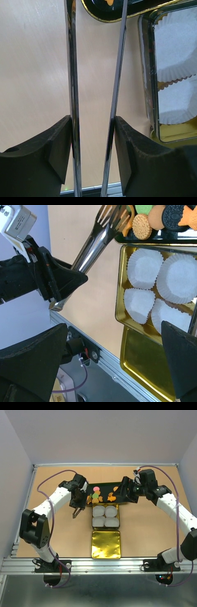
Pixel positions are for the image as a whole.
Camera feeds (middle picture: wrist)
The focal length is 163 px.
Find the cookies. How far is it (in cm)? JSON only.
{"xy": [142, 226], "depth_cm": 31.2}
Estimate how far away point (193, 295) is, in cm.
27.3
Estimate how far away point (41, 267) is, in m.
0.263
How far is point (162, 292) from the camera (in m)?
0.317
